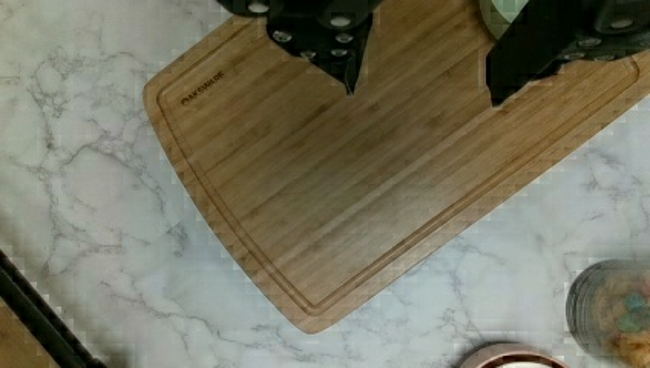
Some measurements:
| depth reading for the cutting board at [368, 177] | 447 millimetres. |
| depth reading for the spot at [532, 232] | 445 millimetres. |
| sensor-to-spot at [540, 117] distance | 448 millimetres. |
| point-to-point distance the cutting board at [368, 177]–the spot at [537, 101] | 175 millimetres. |
